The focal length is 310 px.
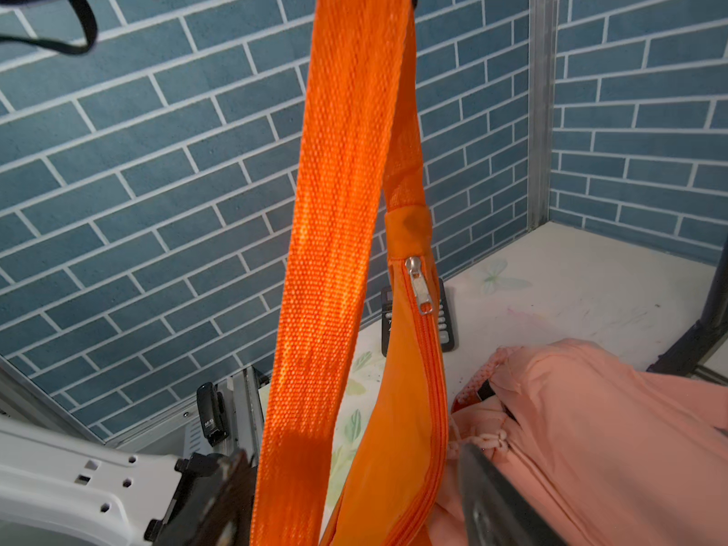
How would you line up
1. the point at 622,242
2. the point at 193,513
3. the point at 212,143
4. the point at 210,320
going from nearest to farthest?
the point at 193,513 → the point at 212,143 → the point at 210,320 → the point at 622,242

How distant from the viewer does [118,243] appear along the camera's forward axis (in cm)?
42.2

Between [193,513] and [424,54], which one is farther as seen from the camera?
[424,54]

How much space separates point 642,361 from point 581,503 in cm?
29.2

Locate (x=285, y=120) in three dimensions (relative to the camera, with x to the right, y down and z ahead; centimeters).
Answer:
(-11.8, -21.3, 46.1)

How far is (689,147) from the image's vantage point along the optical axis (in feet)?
1.624

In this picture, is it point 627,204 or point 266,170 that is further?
point 627,204

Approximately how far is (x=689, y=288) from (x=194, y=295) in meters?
0.759

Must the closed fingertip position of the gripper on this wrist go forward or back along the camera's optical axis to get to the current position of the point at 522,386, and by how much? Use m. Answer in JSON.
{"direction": "forward", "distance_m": 0.187}

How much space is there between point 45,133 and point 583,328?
75.3 cm

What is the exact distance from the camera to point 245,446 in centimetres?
45.0

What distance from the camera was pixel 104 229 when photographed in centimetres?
41.0

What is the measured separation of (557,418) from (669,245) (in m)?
0.527

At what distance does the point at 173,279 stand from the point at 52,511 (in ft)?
1.062

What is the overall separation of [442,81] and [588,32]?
0.243 meters

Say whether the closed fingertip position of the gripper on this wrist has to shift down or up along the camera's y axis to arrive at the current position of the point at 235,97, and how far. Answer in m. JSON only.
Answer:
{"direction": "up", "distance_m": 0.280}

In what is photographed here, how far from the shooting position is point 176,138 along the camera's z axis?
40.8cm

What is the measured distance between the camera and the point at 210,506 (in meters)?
0.068

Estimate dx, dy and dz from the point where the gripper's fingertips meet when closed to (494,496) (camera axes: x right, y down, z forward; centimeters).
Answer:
(3.5, -0.6, -2.3)

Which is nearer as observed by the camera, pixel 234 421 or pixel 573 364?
pixel 573 364

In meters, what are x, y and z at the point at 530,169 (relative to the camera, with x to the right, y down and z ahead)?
(0.365, -0.211, 0.708)

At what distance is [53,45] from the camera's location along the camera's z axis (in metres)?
0.331

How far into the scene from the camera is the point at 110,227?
0.412 metres

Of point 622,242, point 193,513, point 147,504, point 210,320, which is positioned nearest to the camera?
point 193,513

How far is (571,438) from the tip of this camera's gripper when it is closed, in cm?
21.1

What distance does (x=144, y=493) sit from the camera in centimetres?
22.1

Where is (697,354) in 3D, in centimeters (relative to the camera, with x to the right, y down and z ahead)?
(38.8, 8.9, 38.0)
